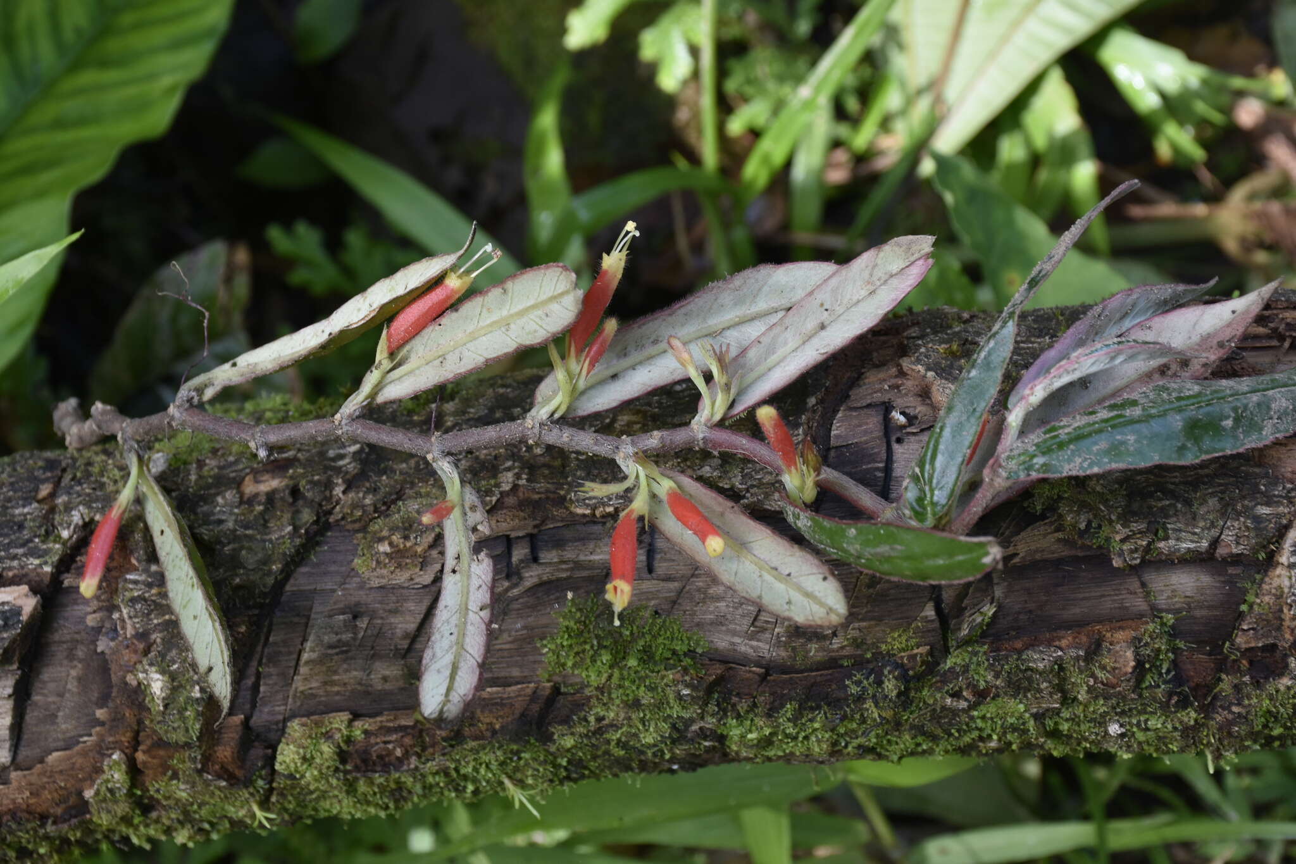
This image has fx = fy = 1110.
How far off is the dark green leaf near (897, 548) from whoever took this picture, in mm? around 212 millimetres
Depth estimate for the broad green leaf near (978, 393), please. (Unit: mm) around 223 millimetres
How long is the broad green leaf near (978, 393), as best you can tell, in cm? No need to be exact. around 8 centimetres
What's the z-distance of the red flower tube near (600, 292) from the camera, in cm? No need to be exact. around 25 centimetres
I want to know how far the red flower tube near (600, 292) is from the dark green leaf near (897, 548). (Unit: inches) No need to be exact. around 3 inches
